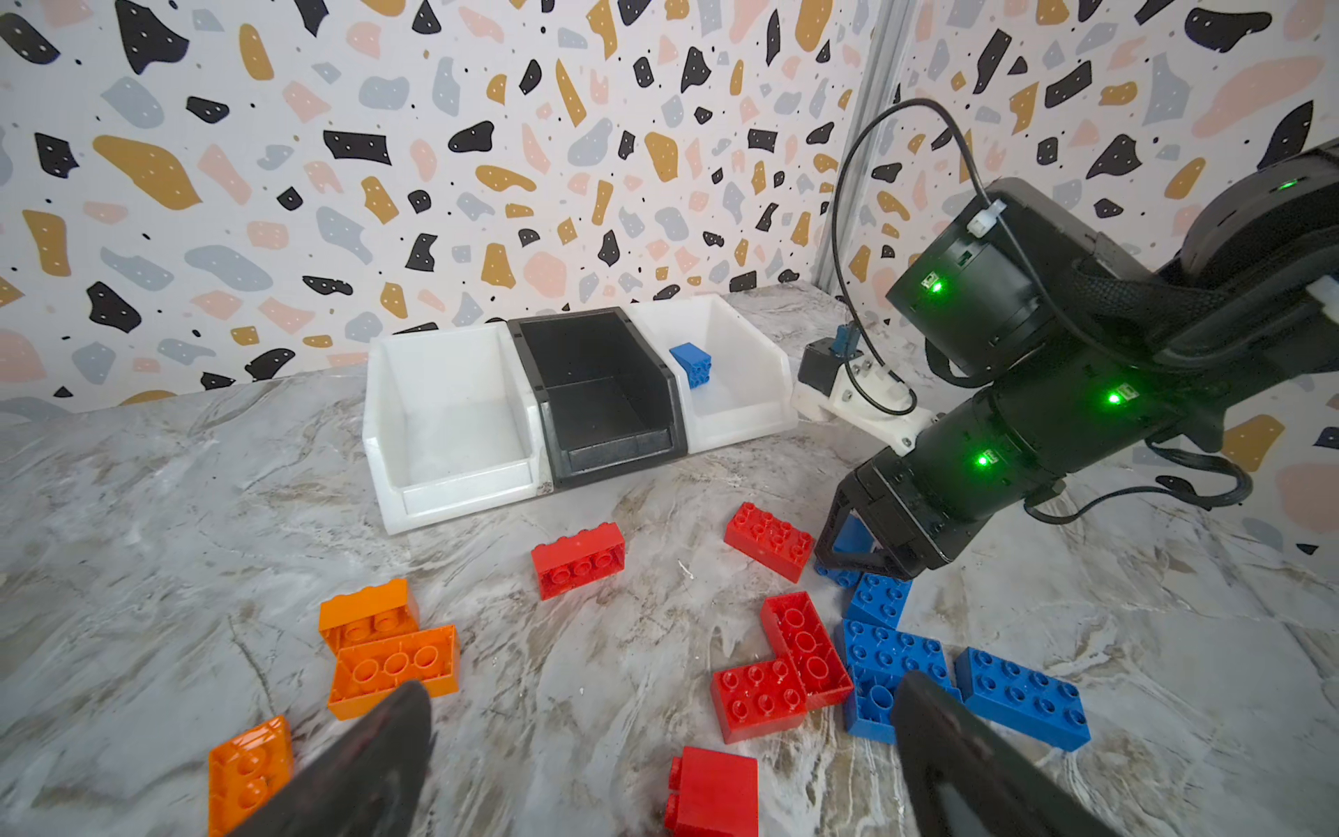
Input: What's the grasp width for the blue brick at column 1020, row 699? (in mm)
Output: 37 mm
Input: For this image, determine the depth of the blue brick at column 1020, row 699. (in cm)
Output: 28.8 cm
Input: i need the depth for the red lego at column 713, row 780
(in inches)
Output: 9.2 in
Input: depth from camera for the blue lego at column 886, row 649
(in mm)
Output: 306 mm
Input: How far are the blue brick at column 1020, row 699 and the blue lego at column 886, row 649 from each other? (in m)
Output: 0.080 m
